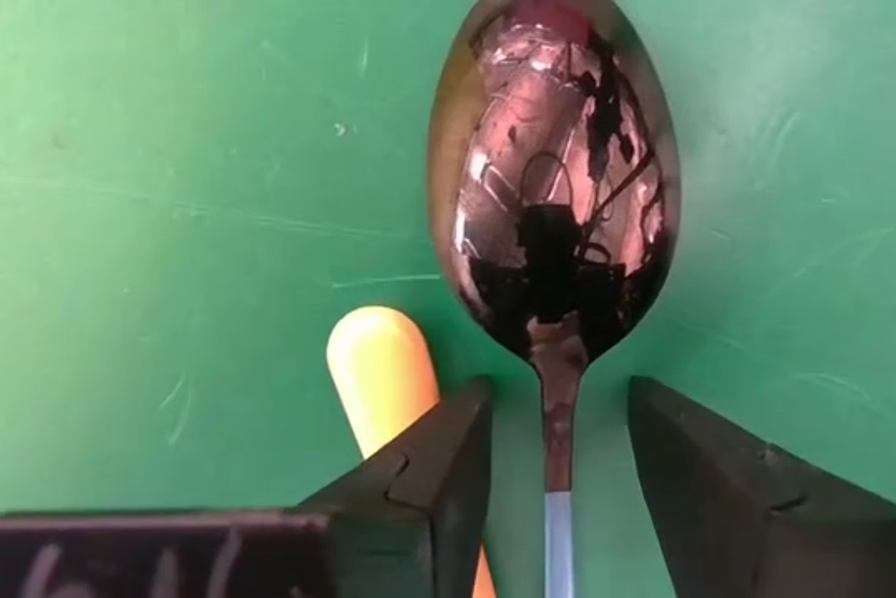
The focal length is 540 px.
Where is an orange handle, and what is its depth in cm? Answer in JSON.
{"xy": [382, 374], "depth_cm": 10.2}
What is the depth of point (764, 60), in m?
0.091
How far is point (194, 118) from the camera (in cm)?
9.9
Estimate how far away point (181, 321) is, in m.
0.110
